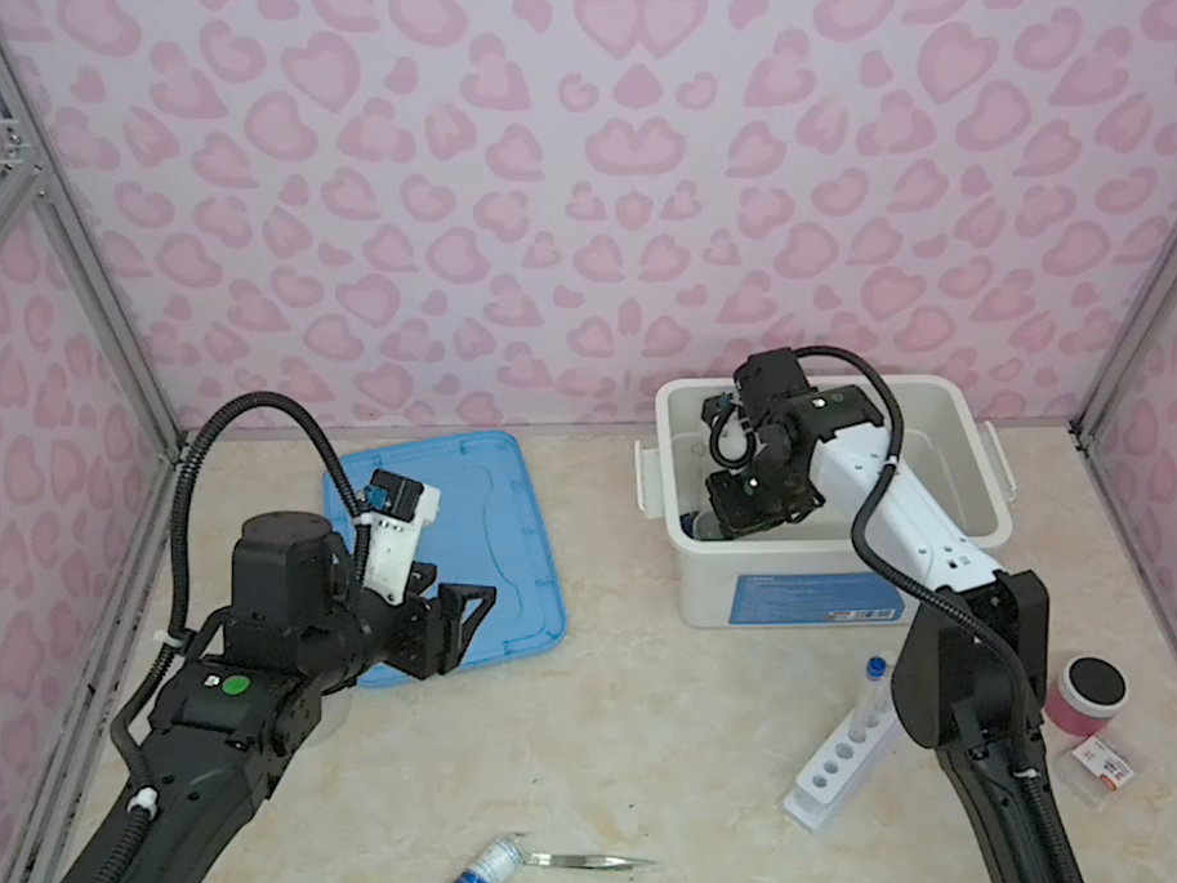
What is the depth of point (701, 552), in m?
0.92
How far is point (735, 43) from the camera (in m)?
0.91
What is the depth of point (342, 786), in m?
0.93
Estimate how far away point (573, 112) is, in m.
0.96
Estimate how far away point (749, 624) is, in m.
1.03
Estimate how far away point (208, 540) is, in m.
1.13
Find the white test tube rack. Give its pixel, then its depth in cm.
(819, 788), 87.7 cm
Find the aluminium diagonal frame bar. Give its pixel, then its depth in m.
(9, 183), 0.895 m
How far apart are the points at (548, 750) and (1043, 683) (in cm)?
46.1
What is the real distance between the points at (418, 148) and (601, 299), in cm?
26.4
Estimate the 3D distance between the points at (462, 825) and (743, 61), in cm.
77.2
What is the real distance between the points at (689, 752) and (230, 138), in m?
0.76
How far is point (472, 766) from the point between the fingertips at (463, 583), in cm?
23.5
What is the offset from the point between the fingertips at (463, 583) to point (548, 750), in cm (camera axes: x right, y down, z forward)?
6.6, 17.7, 15.5
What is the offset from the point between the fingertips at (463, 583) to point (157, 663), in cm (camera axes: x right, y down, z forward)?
-17.6, 3.9, -17.8
